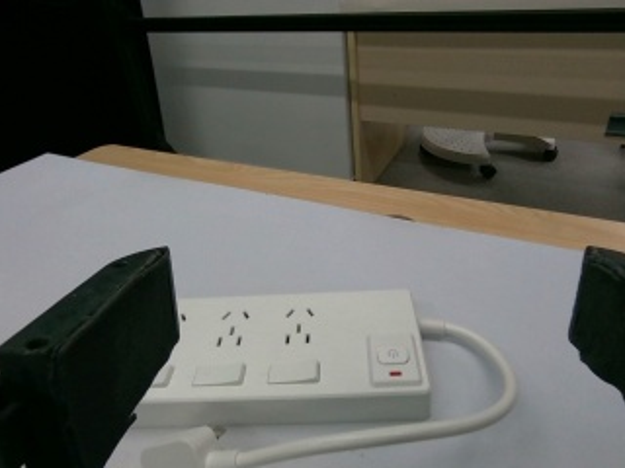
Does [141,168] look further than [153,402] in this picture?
Yes

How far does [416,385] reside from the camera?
23.0 cm

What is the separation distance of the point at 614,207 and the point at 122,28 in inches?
67.62

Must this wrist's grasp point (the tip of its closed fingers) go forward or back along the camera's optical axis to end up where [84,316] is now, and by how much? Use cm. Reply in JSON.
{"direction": "back", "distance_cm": 4.5}

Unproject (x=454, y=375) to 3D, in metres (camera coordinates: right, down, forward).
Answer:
(0.089, 0.089, 0.261)

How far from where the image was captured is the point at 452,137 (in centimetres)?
186.2

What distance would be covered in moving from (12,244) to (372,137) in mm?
1396

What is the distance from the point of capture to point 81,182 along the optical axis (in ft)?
1.88

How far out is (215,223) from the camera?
0.45m

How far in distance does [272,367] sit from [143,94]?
1.33 metres

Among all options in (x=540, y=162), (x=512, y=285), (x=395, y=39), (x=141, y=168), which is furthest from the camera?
(x=540, y=162)

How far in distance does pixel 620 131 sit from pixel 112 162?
4.284ft

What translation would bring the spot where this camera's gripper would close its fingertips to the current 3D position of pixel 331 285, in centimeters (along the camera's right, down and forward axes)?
(0.1, 3.5, 23.3)

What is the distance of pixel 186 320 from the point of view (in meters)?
0.29

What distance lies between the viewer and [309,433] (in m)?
0.24

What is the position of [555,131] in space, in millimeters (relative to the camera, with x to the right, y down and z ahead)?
(745, -314, 1255)

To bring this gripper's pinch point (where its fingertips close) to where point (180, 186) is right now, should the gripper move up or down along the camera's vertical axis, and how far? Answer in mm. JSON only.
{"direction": "up", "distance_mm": 65}

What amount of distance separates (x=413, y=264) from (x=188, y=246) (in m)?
0.21

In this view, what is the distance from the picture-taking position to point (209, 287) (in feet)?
1.18

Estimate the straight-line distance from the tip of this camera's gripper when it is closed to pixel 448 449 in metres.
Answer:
0.17

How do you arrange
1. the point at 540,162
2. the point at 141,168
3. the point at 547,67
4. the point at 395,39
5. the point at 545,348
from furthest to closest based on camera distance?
1. the point at 540,162
2. the point at 395,39
3. the point at 547,67
4. the point at 141,168
5. the point at 545,348

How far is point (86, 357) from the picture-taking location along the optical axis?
0.07m

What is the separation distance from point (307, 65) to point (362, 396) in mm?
1451

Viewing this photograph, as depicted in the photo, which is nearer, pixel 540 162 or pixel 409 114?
pixel 409 114

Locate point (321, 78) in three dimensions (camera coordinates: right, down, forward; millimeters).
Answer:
(33, -553, 1509)

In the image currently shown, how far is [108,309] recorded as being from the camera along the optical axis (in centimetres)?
7.0

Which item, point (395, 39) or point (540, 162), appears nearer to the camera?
point (395, 39)
